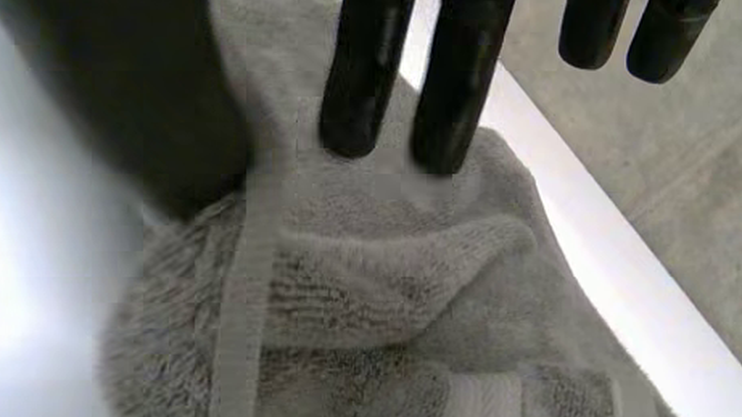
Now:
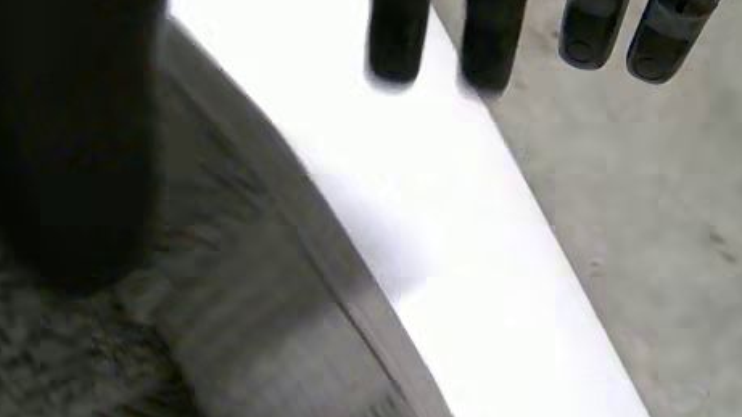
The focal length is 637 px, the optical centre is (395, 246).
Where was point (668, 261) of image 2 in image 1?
out of view
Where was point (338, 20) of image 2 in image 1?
[667, 391]
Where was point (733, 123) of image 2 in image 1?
out of view
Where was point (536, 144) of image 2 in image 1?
out of view
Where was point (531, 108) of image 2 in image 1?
out of view
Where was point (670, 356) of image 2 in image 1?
out of view
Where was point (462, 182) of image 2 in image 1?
out of view
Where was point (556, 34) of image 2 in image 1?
out of view
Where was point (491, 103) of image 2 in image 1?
out of view
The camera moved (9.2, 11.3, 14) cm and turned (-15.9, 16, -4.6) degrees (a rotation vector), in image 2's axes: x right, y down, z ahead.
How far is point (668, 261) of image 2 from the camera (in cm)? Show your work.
Match in image 1: out of view, so can't triangulate
Depth by eye ≈ 49.8 cm
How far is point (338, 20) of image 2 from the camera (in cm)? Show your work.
Match in image 1: (667, 391)
Lens distortion: small
Corrected for the turn = (667, 391) rotated by (15.9, -16, 4.6) degrees = (465, 220)
Disparity in y = 220 - 20 = 200 px
Pixels from centre = 220 - 246 = -26 px
Depth = (focal length · move down - pixels from centre · move ahead) / disparity = (637 · 11.3 - (-26) · 14) / 200 = (7198.1 - (-364)) / 200 = 7562.1 / 200 = 37.8 cm
